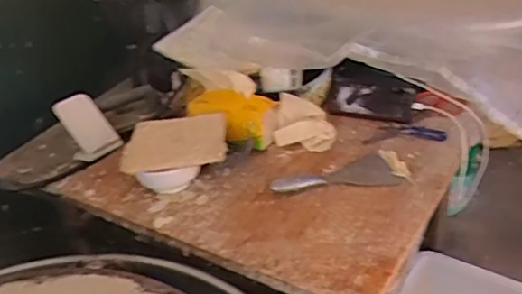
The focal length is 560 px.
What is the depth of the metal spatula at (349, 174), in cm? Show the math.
Edges: (269, 186), (403, 179)
Real size ~ 22.2 cm
Apparent size = sqrt((403 - 269)**2 + (186 - 179)**2) = 134 px
Distance from the camera = focal length * real size / apparent size = 560 * 22.2 / 134 = 92.8 cm
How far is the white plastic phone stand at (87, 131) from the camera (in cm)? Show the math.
Edges: (70, 96), (101, 156)
Real size ~ 13.0 cm
Apparent size = sqrt((101 - 70)**2 + (156 - 96)**2) = 68 px
Distance from the camera = focal length * real size / apparent size = 560 * 13.0 / 68 = 107.1 cm
